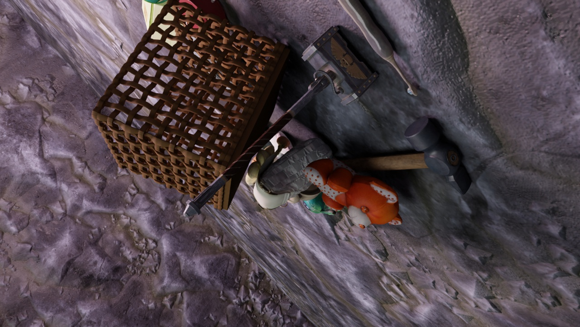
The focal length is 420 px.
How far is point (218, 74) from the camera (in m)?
0.85
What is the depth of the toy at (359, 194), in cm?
75.0
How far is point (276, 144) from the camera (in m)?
0.94
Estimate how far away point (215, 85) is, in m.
1.00
